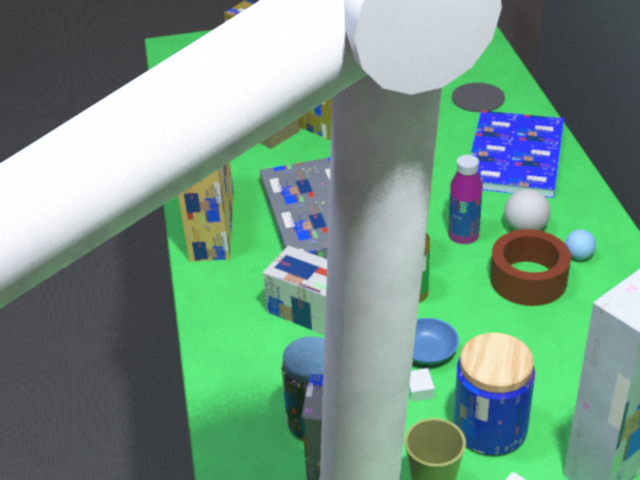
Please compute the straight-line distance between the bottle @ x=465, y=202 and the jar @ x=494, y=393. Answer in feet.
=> About 1.3 ft.
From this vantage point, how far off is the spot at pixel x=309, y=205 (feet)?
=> About 5.0 ft.
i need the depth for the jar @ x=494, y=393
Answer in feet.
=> About 3.7 ft.
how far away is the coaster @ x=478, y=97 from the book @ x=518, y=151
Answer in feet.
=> About 0.6 ft.
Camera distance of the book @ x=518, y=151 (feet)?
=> About 5.3 ft.
